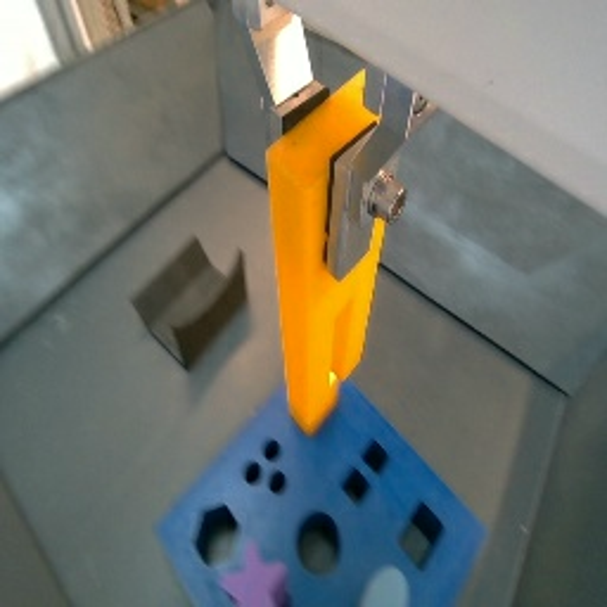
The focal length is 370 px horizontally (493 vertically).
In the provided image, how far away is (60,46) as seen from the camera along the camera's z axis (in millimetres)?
614

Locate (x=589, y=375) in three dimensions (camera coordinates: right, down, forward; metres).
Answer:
(0.370, 0.066, 0.465)

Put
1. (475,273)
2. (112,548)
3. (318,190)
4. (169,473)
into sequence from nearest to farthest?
1. (318,190)
2. (112,548)
3. (169,473)
4. (475,273)

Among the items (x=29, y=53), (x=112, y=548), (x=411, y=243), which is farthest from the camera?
(x=29, y=53)

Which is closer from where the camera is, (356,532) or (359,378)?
(356,532)

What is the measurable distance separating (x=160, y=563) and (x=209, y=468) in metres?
0.093

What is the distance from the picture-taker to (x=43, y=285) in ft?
1.750

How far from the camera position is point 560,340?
47.8 cm

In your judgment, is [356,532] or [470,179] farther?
[470,179]

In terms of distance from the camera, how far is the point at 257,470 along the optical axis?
0.395 meters

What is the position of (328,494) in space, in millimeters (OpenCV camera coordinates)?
(32, 141, 371)

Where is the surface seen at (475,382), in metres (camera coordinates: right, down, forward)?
(0.236, 0.076, 0.487)

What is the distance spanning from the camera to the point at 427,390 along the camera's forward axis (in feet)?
1.579

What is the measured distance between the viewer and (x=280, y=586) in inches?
10.38

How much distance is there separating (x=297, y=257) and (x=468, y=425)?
399mm

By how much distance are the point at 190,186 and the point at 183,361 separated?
294mm

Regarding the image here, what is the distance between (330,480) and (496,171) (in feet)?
1.280

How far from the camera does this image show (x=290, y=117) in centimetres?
12.7

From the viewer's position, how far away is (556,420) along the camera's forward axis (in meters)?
0.461

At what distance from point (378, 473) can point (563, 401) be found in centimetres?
26.5

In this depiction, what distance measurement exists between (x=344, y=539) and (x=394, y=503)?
0.057m

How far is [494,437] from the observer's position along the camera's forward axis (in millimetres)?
450

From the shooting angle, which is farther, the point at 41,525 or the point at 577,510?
the point at 41,525
